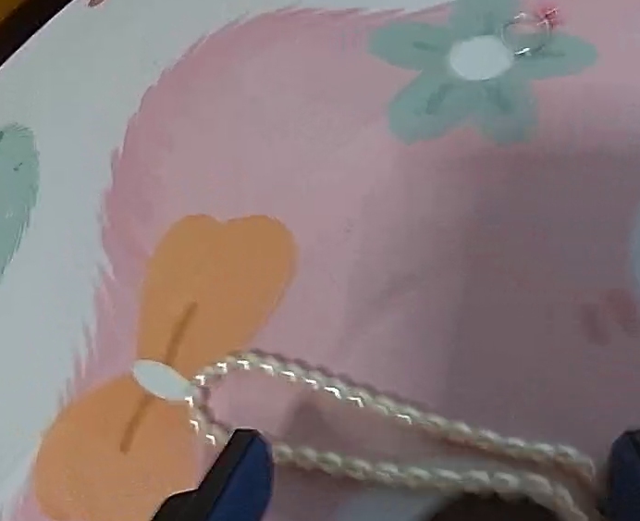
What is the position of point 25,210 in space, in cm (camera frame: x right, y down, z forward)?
(-12.2, -2.2, 21.2)

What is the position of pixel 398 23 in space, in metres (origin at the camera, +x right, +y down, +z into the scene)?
(0.025, -0.086, 0.192)

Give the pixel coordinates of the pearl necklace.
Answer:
(399, 417)

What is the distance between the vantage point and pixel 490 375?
0.417 ft

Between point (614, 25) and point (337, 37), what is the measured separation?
9.9 centimetres

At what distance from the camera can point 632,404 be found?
0.370ft

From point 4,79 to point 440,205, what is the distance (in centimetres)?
26.4

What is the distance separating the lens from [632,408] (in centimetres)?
11.2

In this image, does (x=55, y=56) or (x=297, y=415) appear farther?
(x=55, y=56)

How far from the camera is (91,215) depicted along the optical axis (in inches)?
7.71

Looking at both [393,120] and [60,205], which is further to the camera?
[60,205]

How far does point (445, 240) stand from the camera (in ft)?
0.482

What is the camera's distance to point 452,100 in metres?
0.168

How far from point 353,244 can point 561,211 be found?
5.7cm

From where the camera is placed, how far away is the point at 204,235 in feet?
0.569

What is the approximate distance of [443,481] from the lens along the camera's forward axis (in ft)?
0.393

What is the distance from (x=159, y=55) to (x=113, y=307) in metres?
0.115

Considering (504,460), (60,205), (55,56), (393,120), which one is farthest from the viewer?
(55,56)
